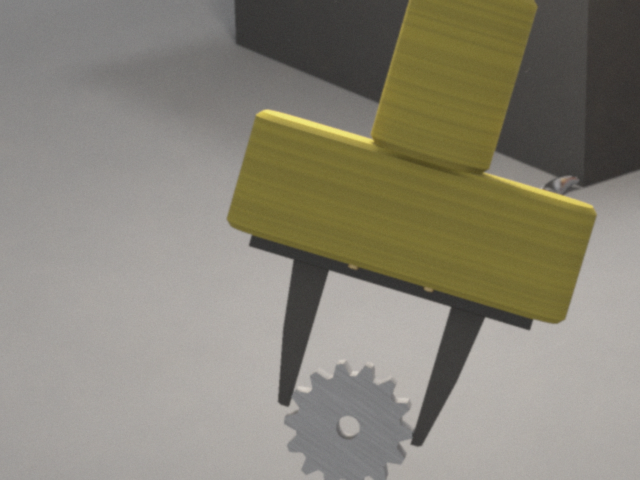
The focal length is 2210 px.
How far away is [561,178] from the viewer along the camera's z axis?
56.65 inches

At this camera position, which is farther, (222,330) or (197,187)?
(197,187)

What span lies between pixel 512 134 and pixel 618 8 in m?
0.125

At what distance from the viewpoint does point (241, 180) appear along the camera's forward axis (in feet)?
3.162

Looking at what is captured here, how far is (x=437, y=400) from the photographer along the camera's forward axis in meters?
0.973

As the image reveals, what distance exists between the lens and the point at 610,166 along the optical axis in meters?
1.460

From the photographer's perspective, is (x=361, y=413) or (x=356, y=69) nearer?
(x=361, y=413)

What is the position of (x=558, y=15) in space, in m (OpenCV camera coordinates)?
(0.154, -0.145, 1.428)

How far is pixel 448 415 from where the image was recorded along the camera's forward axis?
1.161 m

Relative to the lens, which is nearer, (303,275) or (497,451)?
(303,275)

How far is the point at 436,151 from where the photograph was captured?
3.085 feet

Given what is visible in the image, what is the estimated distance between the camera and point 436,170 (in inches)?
37.35

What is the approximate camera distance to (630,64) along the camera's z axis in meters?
1.442

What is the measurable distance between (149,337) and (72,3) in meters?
0.667

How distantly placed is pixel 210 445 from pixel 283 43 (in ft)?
2.014

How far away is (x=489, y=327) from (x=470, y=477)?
17.5 cm

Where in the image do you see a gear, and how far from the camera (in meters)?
[356, 403], 0.973 meters

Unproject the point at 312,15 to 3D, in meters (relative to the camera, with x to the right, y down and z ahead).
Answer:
(-0.006, -0.168, 1.653)
